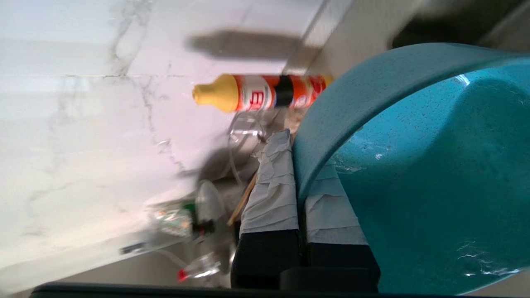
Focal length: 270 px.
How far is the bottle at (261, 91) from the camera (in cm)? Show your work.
True size ≈ 4.8 cm
Opposite edges: (261, 109), (262, 75)
Size in pixels = √((262 − 261)² + (109 − 75)²) = 34 px
Distance = focal length × true size ÷ size in pixels = 270 × 4.8 ÷ 34 = 38.1 cm
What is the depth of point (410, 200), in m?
0.185
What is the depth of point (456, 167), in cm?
16.9
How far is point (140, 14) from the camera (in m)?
0.316
